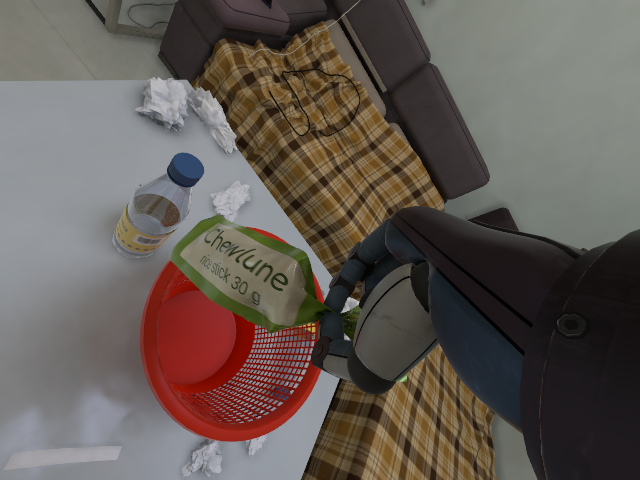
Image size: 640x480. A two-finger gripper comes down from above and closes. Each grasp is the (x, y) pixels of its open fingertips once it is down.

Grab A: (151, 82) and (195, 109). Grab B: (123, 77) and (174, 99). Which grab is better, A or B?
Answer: A

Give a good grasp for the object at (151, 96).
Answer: [[140, 89], [190, 112]]

